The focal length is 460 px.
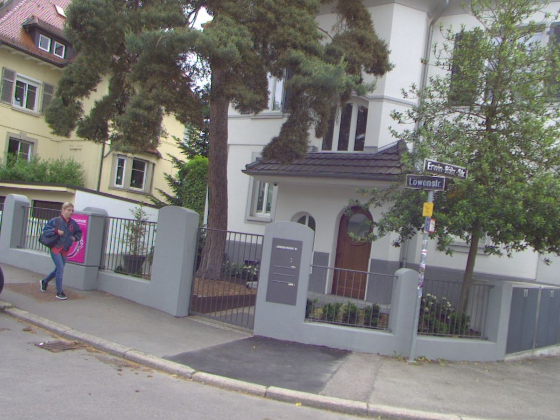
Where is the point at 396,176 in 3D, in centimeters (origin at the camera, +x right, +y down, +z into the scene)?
(266, -72, 1038)

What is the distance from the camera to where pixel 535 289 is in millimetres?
8433

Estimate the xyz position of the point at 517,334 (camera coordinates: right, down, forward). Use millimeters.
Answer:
(4353, 2177, 8009)

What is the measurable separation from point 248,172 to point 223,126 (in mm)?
1906

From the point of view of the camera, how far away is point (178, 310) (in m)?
7.80

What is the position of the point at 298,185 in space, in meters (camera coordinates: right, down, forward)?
(0.52, -0.61, 12.26)

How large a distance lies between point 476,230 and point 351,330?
2.65m

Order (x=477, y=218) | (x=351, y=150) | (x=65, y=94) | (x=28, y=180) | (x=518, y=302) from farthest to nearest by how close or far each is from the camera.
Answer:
(x=28, y=180) > (x=351, y=150) > (x=65, y=94) > (x=518, y=302) > (x=477, y=218)

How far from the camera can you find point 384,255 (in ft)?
36.6

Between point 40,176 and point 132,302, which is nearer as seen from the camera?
point 132,302

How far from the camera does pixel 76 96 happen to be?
1026 centimetres

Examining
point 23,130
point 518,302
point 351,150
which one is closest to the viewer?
point 518,302

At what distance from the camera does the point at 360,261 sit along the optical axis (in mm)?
11772

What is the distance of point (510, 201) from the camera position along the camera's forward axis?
7874mm

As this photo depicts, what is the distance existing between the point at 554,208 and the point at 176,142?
21.9 metres

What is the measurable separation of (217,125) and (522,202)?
21.7ft

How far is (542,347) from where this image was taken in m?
8.83

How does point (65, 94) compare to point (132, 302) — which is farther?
point (65, 94)

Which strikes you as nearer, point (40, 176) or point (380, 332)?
point (380, 332)

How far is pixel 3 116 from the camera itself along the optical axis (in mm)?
25562

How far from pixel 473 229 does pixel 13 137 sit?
25501 mm

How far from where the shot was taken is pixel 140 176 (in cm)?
3071

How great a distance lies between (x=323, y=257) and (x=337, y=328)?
503 cm
